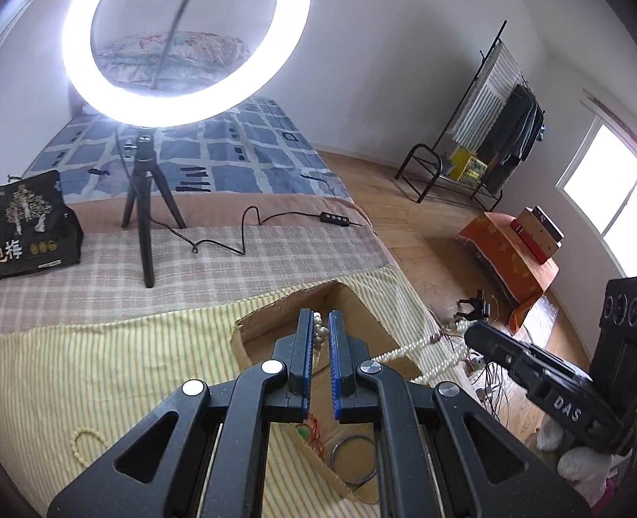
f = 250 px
Point (x=310, y=281) is at a depth of 42.1 cm.
The depth of point (x=502, y=190) is 230.2 cm.
Looking through the camera, point (x=376, y=61) is about 127.0 cm away.
When point (x=356, y=171) and point (x=274, y=314) are compared by camera distance, the farther is point (x=356, y=171).
Point (x=250, y=84) appears at a camera distance of 21.1 cm.
